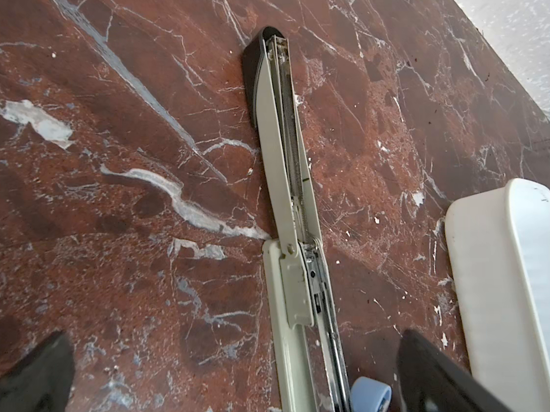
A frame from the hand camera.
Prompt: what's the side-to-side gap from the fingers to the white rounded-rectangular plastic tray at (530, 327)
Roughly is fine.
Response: right by 24 centimetres

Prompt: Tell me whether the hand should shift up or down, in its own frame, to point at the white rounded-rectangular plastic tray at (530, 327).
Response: down

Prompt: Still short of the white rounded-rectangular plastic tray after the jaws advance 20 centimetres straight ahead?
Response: no

